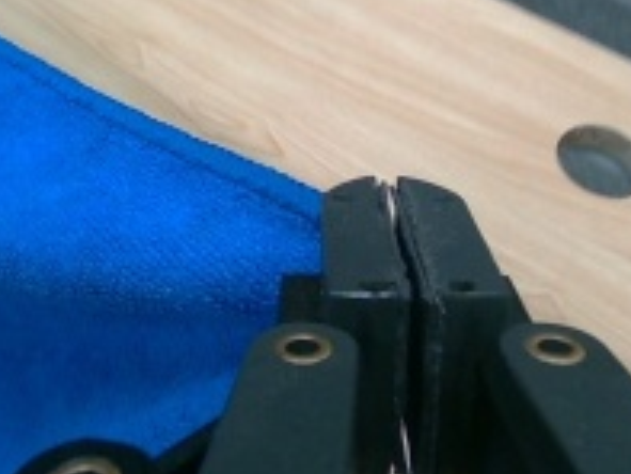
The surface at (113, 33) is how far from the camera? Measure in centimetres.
39.7 centimetres
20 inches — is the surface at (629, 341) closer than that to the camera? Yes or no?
Yes
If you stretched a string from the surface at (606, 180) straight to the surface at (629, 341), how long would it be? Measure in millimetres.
91 millimetres
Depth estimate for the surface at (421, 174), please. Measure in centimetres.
35.2 centimetres
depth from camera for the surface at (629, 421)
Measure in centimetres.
6.0 centimetres
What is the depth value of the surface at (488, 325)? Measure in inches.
3.1 inches
